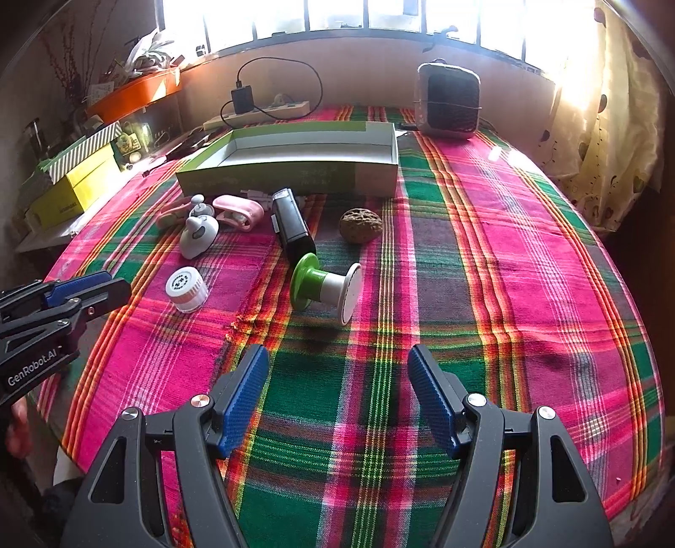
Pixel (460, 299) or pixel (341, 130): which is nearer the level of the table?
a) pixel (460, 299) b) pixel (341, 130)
a)
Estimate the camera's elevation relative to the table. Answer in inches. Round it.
5 inches
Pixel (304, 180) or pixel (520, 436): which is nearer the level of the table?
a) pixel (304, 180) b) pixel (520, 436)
a)
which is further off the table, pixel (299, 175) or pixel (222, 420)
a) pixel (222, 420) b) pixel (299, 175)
a)
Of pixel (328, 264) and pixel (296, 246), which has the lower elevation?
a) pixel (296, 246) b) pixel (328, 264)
b)
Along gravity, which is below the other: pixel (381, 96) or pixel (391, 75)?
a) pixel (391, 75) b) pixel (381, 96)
b)
